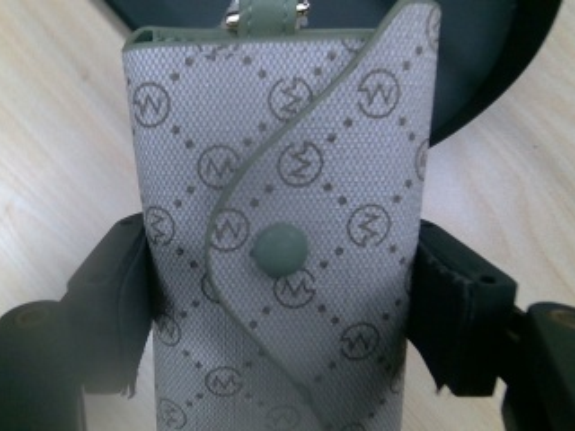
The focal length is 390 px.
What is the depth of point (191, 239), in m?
0.076
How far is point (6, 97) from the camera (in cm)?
20.0
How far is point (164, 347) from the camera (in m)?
0.085
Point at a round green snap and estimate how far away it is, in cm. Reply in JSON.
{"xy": [281, 246], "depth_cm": 7.2}
